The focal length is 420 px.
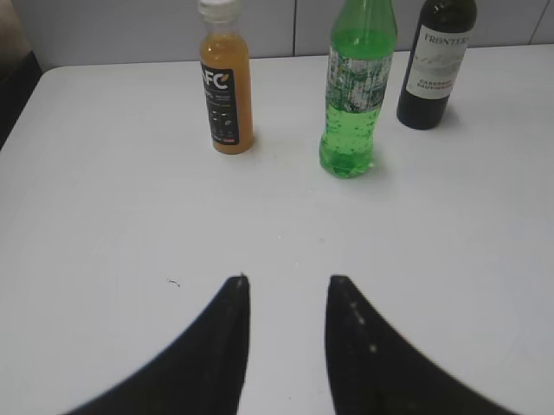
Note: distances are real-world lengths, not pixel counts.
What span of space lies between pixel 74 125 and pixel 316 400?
0.464 meters

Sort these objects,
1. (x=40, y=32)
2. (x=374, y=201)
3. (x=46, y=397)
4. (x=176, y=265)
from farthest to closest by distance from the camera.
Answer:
(x=40, y=32), (x=374, y=201), (x=176, y=265), (x=46, y=397)

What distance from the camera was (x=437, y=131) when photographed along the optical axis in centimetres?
59.0

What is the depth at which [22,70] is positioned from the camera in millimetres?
680

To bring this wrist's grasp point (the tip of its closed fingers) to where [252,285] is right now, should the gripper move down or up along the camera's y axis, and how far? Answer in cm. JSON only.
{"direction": "down", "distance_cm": 5.5}

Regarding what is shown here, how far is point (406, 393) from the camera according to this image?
2.59 inches

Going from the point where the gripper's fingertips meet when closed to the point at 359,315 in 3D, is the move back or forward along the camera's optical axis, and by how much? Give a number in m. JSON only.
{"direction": "back", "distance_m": 0.026}

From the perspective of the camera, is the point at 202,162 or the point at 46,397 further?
the point at 202,162

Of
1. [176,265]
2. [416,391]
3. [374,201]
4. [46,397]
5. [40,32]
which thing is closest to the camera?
[416,391]

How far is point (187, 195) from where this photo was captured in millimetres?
490

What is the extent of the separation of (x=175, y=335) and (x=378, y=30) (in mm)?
323

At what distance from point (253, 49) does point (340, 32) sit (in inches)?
13.77

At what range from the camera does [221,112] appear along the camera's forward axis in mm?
497

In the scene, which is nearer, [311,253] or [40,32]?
[311,253]

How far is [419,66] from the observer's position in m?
0.522

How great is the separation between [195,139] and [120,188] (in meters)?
0.119

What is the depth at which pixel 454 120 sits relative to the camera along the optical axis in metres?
0.610

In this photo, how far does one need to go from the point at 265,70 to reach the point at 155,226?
13.81 inches

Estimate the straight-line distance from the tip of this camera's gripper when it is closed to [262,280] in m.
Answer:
0.298

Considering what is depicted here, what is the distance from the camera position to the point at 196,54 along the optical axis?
708mm

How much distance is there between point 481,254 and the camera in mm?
444

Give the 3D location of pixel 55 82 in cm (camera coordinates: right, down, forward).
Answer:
(-33.7, -17.0, 64.6)

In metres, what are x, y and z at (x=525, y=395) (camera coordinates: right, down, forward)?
(0.199, 0.162, 0.346)

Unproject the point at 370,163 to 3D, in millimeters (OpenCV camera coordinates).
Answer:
(115, -40, 536)

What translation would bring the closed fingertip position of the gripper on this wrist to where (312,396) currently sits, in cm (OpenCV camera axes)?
(2.4, 12.7, 22.0)

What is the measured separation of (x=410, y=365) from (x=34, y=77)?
31.30 inches

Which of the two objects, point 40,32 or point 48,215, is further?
point 40,32
